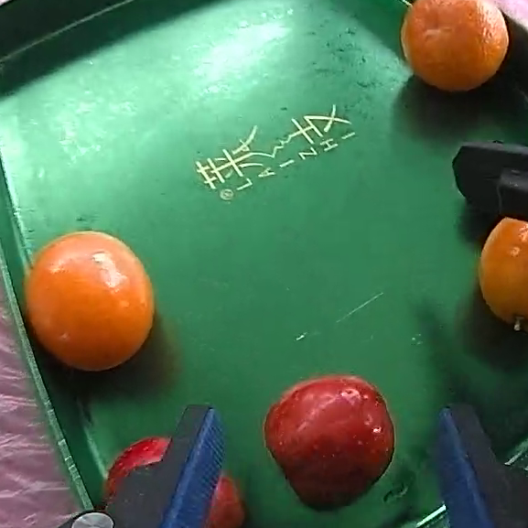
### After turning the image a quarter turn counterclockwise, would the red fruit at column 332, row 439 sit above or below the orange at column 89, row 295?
above

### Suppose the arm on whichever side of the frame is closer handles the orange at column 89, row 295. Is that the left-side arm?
yes

